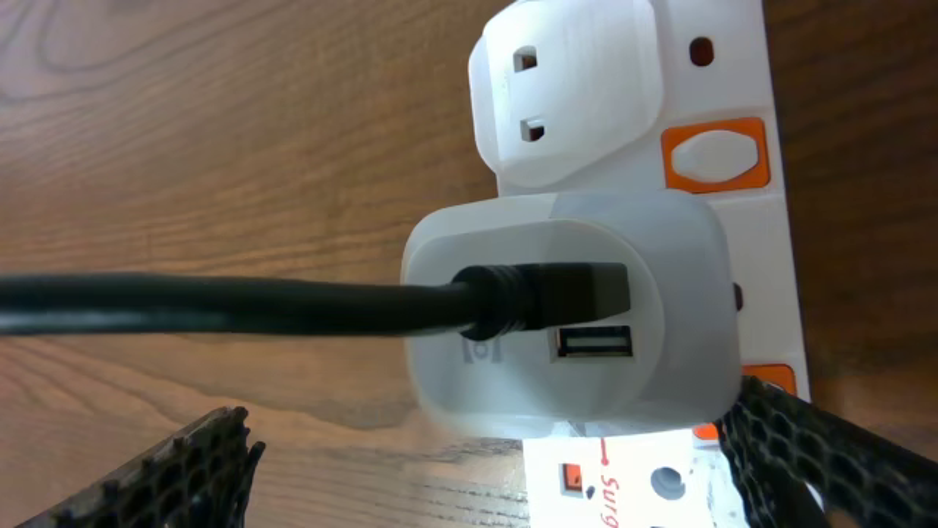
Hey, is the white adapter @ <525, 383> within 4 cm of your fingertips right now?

Yes.

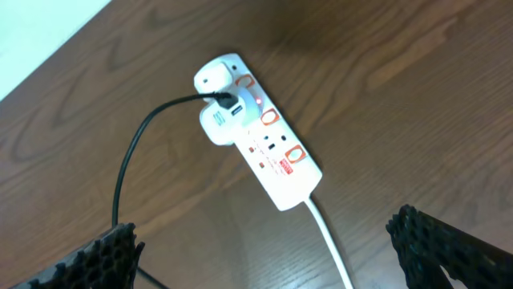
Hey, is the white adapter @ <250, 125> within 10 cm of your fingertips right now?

No.

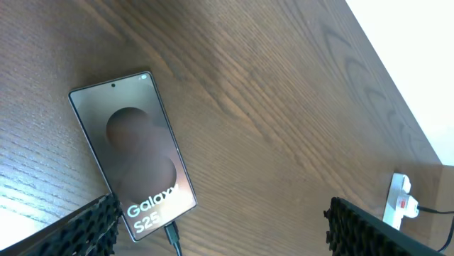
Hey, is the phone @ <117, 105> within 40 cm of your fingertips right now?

Yes.

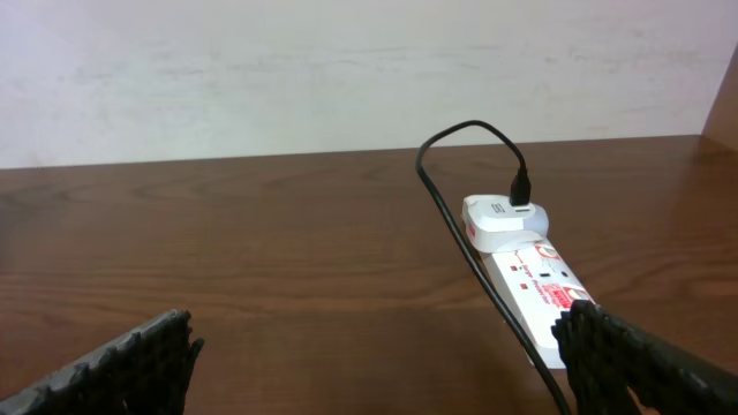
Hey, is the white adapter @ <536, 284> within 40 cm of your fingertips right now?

Yes.

